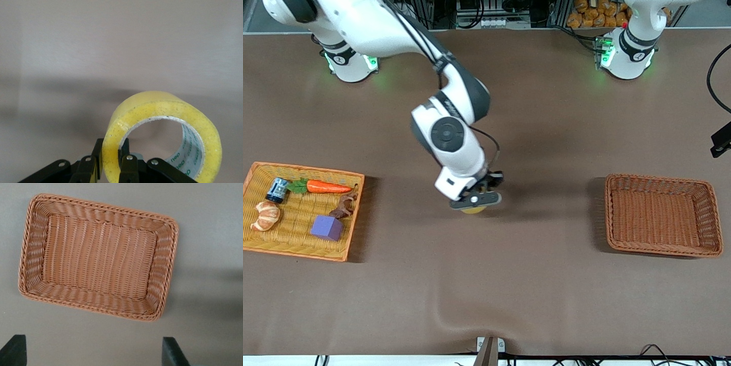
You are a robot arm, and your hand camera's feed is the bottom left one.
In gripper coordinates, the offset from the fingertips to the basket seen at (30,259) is 7 inches left, 1 inch up and 15 inches forward.
